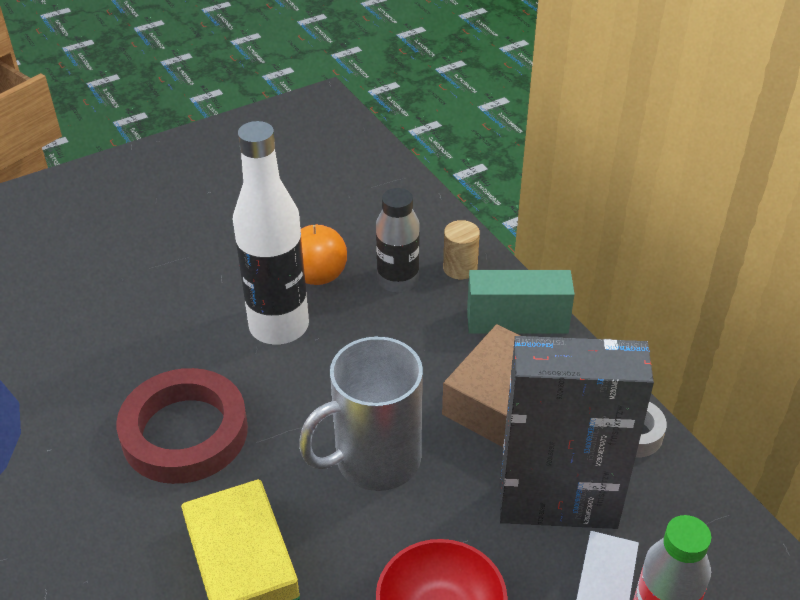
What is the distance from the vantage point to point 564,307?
3.353 feet

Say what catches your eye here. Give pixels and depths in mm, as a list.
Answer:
- mug [372, 429]: 856 mm

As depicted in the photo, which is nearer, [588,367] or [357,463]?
[588,367]

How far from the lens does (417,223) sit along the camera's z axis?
3.441 feet

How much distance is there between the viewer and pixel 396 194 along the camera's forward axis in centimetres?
103.5

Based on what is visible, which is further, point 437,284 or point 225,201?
point 225,201

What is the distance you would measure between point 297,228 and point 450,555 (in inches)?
12.67

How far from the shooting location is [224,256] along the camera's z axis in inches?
44.56

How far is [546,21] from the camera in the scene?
1.502m

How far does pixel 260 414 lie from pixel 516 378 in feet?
1.001

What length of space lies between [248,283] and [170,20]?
6.910ft

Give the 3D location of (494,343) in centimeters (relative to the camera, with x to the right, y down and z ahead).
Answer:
(8.7, 4.0, 97.6)

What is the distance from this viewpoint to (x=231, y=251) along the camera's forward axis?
1.137m

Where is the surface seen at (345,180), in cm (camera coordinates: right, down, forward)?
(-6.3, -13.8, 122.5)

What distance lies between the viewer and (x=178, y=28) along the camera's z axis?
2870 millimetres

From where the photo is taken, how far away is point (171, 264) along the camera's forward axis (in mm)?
1123

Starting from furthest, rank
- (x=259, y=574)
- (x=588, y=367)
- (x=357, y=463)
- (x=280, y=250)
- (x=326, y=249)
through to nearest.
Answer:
1. (x=326, y=249)
2. (x=280, y=250)
3. (x=357, y=463)
4. (x=259, y=574)
5. (x=588, y=367)

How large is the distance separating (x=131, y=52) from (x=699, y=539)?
239.4 cm
